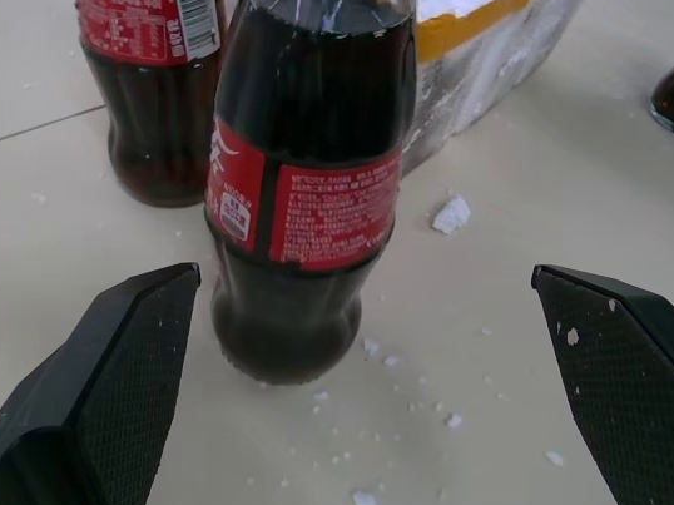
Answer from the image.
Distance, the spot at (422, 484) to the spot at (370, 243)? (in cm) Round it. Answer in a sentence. Measured point to point, the spot at (422, 484) and the spot at (370, 243) are 9 centimeters apart.
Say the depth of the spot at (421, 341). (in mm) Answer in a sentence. The camera is separated from the spot at (421, 341) by 206 millimeters.
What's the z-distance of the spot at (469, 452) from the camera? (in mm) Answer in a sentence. The depth of the spot at (469, 452) is 180 millimeters.
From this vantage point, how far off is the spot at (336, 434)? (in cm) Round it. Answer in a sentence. Seen from the camera, the spot at (336, 434) lies at a depth of 18 centimeters.
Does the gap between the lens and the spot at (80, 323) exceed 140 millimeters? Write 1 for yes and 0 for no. 0
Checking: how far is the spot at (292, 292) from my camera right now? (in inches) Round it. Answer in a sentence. The spot at (292, 292) is at a depth of 6 inches.
